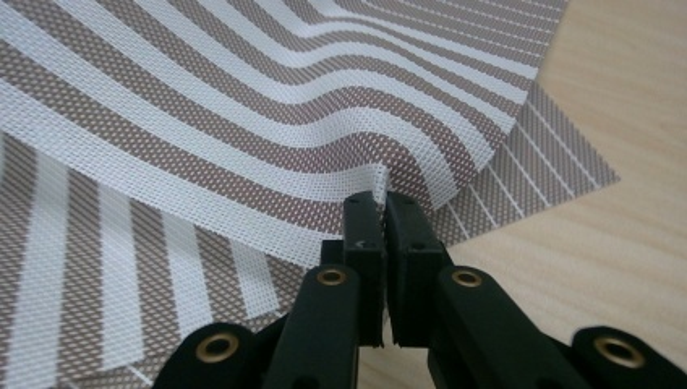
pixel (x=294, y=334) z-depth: 5.5 centimeters
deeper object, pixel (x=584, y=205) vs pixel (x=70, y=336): pixel (x=584, y=205)
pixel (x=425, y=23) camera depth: 19.8 centimeters
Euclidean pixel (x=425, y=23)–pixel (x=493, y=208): 11.6 centimeters
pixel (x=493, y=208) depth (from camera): 14.6 centimeters
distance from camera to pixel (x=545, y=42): 19.4 centimeters
